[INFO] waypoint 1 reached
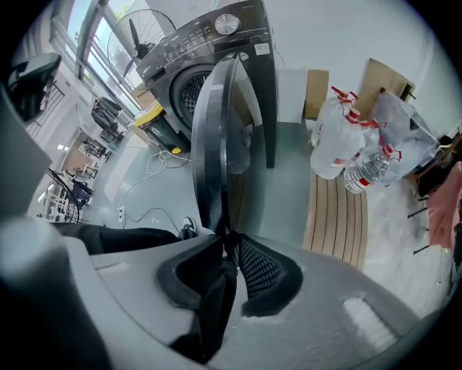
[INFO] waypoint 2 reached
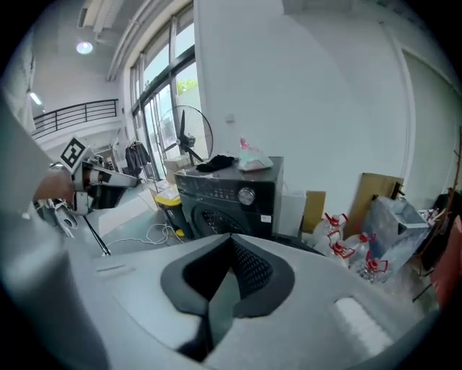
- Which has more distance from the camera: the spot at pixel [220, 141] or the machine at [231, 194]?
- The spot at pixel [220, 141].
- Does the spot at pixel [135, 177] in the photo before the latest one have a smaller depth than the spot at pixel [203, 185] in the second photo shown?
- Nope.
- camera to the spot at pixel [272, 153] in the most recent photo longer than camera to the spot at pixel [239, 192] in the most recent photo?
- Yep.
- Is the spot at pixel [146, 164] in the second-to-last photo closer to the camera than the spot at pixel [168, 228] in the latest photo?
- Yep.
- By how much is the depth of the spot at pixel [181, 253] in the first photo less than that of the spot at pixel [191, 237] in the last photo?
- 109.4cm.
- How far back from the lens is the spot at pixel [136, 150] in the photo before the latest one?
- 111.1cm.
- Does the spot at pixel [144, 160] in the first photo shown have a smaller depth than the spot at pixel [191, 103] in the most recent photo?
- Yep.
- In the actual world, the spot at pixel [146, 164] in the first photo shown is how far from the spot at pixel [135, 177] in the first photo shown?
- 20.4cm.
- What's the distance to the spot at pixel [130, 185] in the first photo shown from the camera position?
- 94.3cm.
